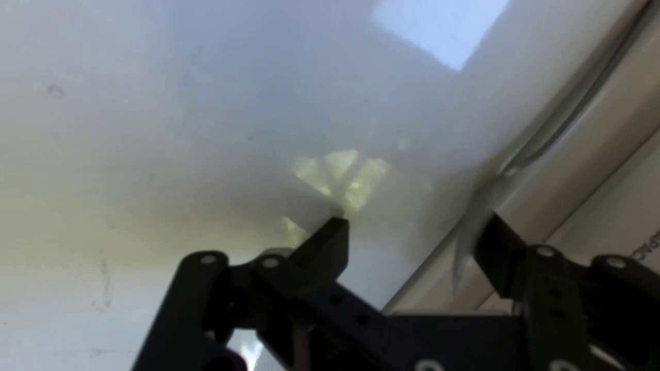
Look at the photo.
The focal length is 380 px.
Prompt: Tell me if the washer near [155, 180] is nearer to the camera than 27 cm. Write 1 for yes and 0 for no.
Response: 1

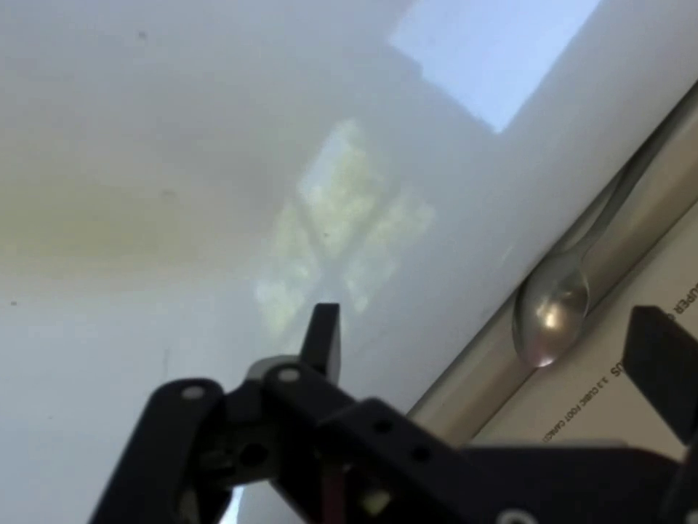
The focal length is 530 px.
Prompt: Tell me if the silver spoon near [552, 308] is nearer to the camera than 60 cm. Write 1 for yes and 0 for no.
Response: 1

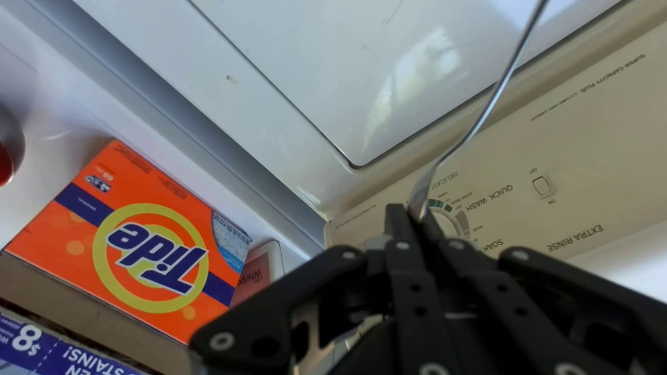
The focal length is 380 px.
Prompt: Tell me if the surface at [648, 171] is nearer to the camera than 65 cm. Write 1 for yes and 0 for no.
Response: 1

